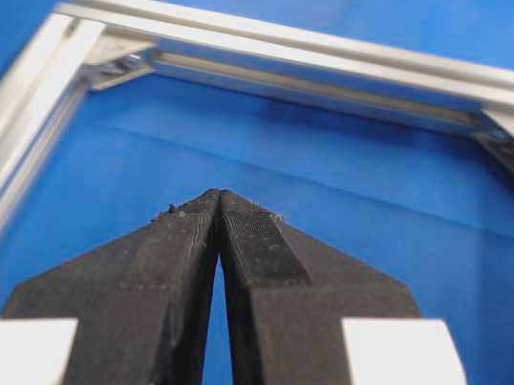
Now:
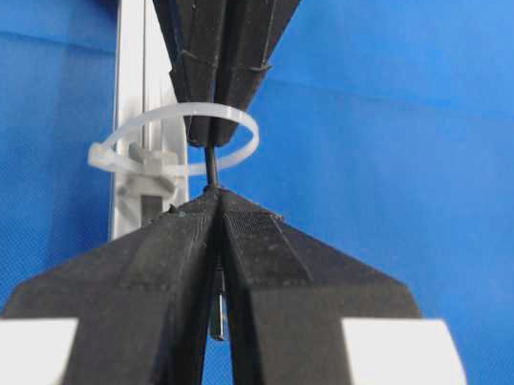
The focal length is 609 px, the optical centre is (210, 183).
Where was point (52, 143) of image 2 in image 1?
[484, 345]
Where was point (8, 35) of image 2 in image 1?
[422, 215]
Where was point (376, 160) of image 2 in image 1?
out of view
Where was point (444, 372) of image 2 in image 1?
on the gripper
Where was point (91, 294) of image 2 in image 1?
on the gripper
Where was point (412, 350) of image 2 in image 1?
on the gripper
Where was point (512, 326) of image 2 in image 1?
out of view
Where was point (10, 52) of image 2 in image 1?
[427, 233]
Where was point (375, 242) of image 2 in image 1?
out of view
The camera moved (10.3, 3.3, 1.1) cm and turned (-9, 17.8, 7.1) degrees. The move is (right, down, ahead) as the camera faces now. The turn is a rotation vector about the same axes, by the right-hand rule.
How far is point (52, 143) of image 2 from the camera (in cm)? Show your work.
In image 1: (484, 345)
Lens distortion: small
With the camera's turn undone = (484, 345) rotated by (9, -17.8, -7.1) degrees = (285, 216)
Shift in x = 285 − 52 = 233 px
Pixels from centre = 285 − 210 = 75 px
Depth = (focal length × move right − pixels from centre × move ahead) ÷ shift = (609 × 10.3 − 75 × 1.1) ÷ 233 = (6272.7 − 82.5) ÷ 233 = 6190.2 ÷ 233 = 26.6 cm
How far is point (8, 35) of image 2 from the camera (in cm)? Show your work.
In image 1: (422, 215)
Lens distortion: small
With the camera's turn undone = (422, 215) rotated by (9, -17.8, -7.1) degrees = (222, 106)
Shift in x = 222 − 8 = 214 px
Pixels from centre = 222 − 210 = 12 px
Depth = (focal length × move right − pixels from centre × move ahead) ÷ shift = (609 × 10.3 − 12 × 1.1) ÷ 214 = (6272.7 − 13.2) ÷ 214 = 6259.5 ÷ 214 = 29.2 cm
